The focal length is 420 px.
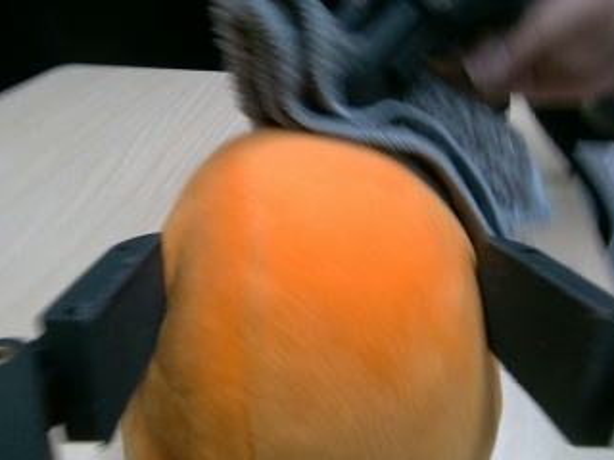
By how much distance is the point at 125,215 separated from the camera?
288mm

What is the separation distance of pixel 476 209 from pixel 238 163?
0.077 meters

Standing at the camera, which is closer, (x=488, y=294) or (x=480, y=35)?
(x=488, y=294)

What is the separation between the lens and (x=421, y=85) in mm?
150

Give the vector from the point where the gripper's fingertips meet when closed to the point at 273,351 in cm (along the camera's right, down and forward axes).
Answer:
(-1.1, 2.1, -2.1)

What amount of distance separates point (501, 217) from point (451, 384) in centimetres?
8.0

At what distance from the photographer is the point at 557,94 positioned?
218 millimetres

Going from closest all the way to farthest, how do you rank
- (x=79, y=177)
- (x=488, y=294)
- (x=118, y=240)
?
(x=488, y=294), (x=118, y=240), (x=79, y=177)

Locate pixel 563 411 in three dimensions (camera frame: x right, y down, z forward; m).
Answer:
(0.044, 0.032, 0.075)

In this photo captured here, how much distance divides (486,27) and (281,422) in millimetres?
150

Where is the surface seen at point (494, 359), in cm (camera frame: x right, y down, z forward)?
(4.2, 2.9, 9.5)

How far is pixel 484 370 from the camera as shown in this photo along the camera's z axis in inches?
3.60

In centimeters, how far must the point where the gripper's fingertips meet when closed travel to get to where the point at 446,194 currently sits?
4.7

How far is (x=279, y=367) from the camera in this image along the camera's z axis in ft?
0.300

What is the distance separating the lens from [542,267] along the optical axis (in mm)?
82

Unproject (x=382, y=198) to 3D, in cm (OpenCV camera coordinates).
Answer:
(1.9, -0.8, 10.8)

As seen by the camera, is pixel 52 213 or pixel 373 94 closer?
pixel 373 94

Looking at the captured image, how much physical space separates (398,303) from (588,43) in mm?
175

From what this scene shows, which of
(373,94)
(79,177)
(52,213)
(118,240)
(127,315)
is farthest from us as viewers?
(79,177)

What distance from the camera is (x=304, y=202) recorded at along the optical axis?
10.3 centimetres

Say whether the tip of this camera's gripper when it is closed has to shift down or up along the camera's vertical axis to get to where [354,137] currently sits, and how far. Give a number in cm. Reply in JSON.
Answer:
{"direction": "up", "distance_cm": 3.3}

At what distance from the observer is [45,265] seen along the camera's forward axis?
25.1 cm

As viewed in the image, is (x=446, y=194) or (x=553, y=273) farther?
(x=446, y=194)

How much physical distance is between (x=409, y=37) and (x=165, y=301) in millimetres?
108

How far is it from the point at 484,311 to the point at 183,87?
45.8cm

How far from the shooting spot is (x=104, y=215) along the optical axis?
289 mm

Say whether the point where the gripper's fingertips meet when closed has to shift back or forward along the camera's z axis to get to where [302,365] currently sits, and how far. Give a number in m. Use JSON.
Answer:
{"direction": "back", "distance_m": 0.029}
